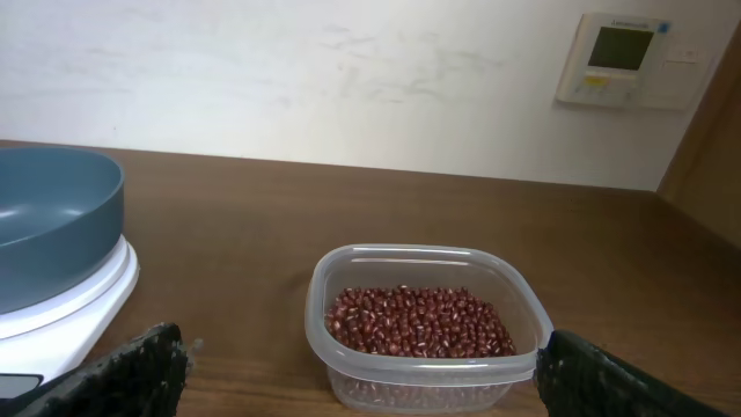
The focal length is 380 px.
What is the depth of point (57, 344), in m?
0.25
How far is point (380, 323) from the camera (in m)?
0.27
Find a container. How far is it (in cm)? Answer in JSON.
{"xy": [384, 383], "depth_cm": 23.0}
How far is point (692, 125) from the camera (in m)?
0.61
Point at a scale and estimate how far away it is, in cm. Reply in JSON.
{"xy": [50, 330], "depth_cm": 26.2}
